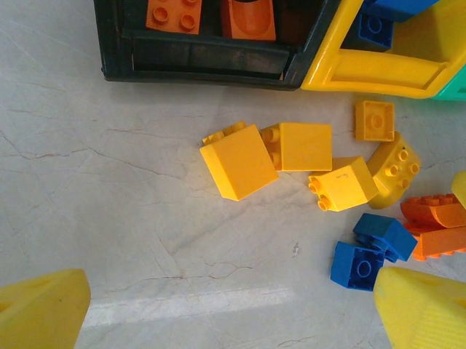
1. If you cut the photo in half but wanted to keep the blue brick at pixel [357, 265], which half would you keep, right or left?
Right
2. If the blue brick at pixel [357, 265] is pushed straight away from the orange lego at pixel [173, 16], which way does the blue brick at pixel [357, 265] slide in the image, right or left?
Right
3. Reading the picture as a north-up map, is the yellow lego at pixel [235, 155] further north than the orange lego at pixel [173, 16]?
No
